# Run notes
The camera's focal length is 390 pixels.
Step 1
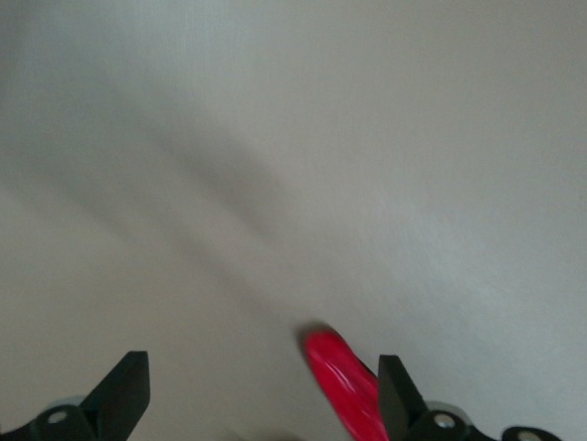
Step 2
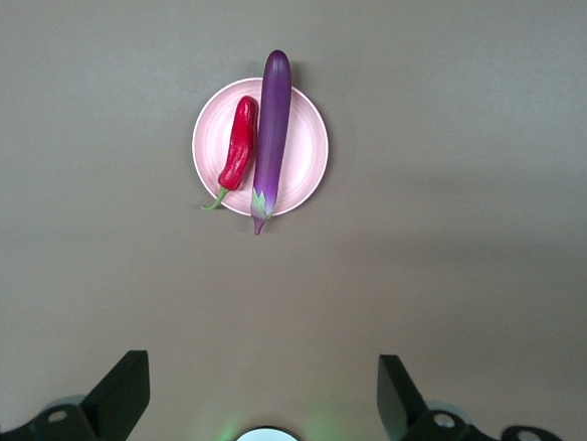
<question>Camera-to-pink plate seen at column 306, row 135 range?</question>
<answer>It's about 57.3 cm away.</answer>
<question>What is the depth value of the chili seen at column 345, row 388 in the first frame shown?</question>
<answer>Estimated at 25.8 cm.</answer>
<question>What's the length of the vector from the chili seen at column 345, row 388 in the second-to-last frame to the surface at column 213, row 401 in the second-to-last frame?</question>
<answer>Around 10.3 cm, point to point.</answer>
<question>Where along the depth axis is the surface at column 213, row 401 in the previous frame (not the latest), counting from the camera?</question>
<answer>That's 28.8 cm.</answer>
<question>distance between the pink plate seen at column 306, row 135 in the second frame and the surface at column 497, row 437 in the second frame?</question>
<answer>Around 61.7 cm, point to point.</answer>
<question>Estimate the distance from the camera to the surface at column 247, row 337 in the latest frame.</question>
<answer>Around 66.7 cm.</answer>
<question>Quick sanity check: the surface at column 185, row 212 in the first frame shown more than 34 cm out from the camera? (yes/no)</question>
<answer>No</answer>
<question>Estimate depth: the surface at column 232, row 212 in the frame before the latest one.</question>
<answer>It's roughly 26.2 cm from the lens.</answer>
